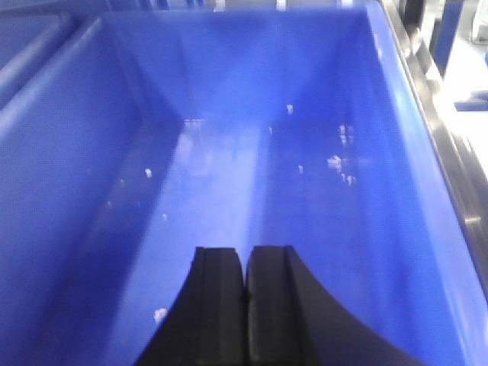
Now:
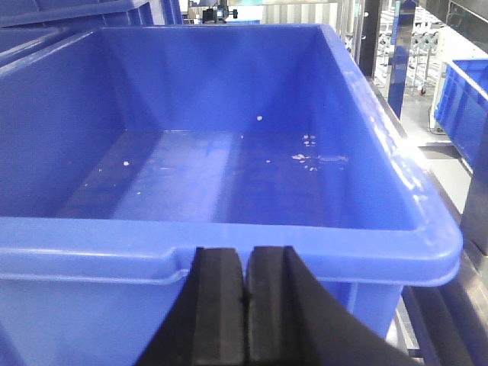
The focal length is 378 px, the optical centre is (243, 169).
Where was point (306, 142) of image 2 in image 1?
[343, 137]
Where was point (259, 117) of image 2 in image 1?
[289, 106]
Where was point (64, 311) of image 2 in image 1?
out of view
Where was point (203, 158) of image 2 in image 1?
[230, 162]
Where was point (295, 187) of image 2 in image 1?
[332, 207]
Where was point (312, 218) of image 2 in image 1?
[351, 254]
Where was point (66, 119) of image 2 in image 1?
[80, 143]
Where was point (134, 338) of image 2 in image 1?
out of view
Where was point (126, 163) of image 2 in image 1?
[148, 171]
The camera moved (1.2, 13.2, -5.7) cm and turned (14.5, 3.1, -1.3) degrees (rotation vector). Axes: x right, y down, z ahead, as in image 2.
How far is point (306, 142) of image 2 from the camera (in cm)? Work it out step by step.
In image 1: (343, 137)
Lens distortion: small
Corrected for the turn = (343, 137) rotated by (-14.5, -3.1, 1.3) degrees = (322, 235)
Disparity in y = 235 − 142 = 93 px
Pixels from centre = 235 − 169 = 66 px
Depth = (focal length × move down − pixels from centre × move ahead) / disparity = (378 × 13.2 − 66 × (-5.7)) / 93 = (4989.6 − (-376.2)) / 93 = 5365.8 / 93 = 57.7 cm
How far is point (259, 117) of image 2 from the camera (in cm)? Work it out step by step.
In image 1: (289, 106)
Lens distortion: small
Corrected for the turn = (289, 106) rotated by (-14.5, -3.1, 1.3) degrees = (268, 203)
Disparity in y = 203 − 117 = 86 px
Pixels from centre = 203 − 169 = 34 px
Depth = (focal length × move down − pixels from centre × move ahead) / disparity = (378 × 13.2 − 34 × (-5.7)) / 86 = (4989.6 − (-193.8)) / 86 = 5183.4 / 86 = 60.3 cm
